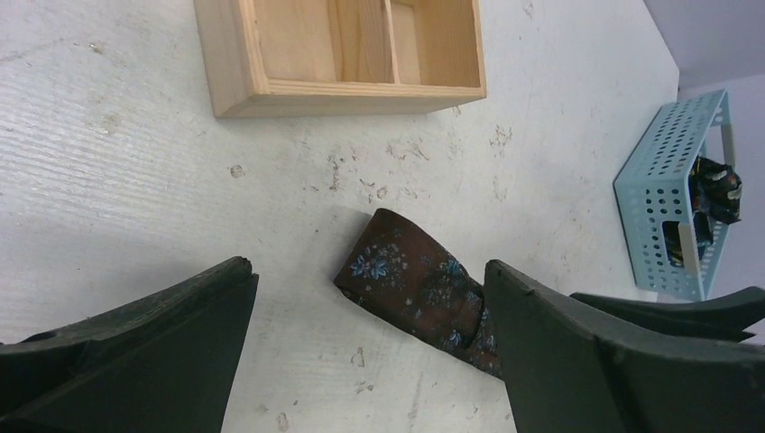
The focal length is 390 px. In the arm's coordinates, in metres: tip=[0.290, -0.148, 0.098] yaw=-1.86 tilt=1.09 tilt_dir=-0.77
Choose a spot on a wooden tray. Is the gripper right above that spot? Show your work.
Wooden tray: pixel (309, 58)
Where the gripper would land: (266, 253)
Gap right in the picture ≈ 0.022 m
Gap up in the picture ≈ 0.115 m
Picture right, in the arm's axes = (cos(yaw), sin(yaw)) = (cos(-1.86), sin(-1.86)) = (-0.285, -0.958)
Picture up, in the arm's axes = (-sin(yaw), cos(yaw)) = (0.958, -0.285)
Move = gap right × picture right + gap up × picture up = 0.022 × (-0.285, -0.958) + 0.115 × (0.958, -0.285) = (0.104, -0.054) m
Target = tip + move = (0.290, -0.148) + (0.104, -0.054) = (0.394, -0.202) m
Distance to move = √(0.104² + (-0.054)²) = 0.117 m
Lined up (within 0.02 m)? 0.117 ≥ 0.02, so no
